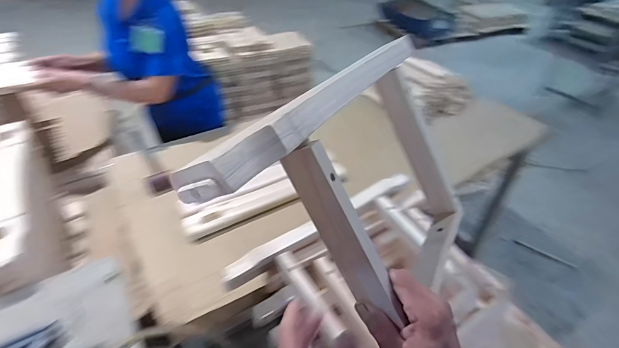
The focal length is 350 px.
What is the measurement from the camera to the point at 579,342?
1480mm

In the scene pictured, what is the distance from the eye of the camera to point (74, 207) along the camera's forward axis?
41.48 inches

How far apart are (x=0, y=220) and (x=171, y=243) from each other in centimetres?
33.0

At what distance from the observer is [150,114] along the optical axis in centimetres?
145.2

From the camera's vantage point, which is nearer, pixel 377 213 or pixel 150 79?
pixel 377 213

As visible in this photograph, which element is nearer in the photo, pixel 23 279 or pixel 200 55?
pixel 23 279

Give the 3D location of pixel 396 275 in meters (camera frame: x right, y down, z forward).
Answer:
(0.092, 0.108, 0.375)

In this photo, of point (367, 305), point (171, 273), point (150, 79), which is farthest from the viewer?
point (150, 79)

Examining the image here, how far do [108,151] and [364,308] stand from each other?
127.0 cm

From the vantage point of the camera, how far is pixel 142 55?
1101 mm

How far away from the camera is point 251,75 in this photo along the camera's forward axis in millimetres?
2246

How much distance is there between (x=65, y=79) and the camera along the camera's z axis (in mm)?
1058

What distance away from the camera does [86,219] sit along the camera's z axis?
105.1 centimetres

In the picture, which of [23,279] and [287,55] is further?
[287,55]

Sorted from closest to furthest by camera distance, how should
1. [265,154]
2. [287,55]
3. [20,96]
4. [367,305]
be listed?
[265,154] → [367,305] → [20,96] → [287,55]

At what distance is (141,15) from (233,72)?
1.118 metres

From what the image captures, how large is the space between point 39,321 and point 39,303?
0.109 ft

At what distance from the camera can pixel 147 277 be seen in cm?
82.9

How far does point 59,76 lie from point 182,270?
28.09 inches

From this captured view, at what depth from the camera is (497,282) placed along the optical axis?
0.897m

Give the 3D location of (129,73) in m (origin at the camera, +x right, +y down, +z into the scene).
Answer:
(-0.602, -0.336, 1.181)

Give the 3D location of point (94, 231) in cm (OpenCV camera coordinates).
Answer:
(-59.7, 16.0, 97.9)

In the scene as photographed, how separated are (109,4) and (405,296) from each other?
1311 mm
